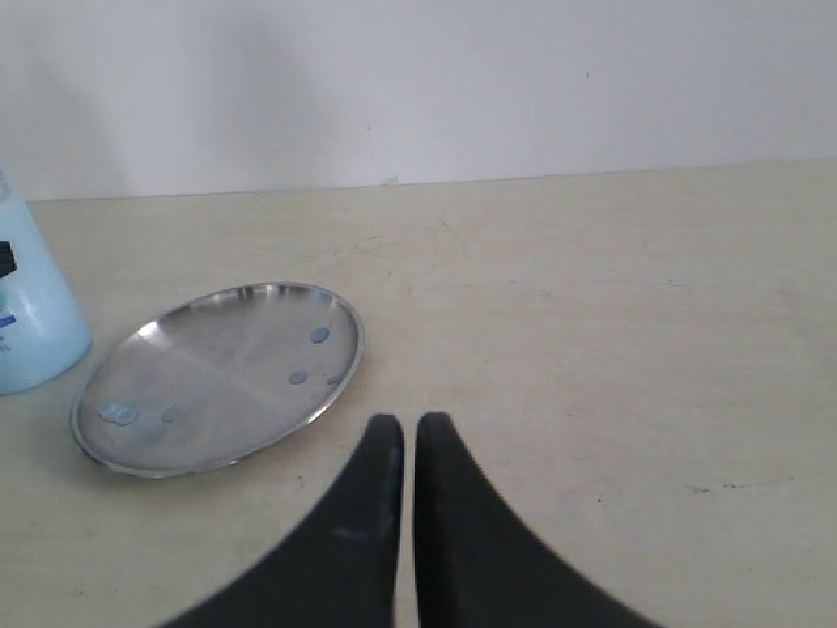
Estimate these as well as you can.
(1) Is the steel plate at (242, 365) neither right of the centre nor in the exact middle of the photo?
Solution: yes
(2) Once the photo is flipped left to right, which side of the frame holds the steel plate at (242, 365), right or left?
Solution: right
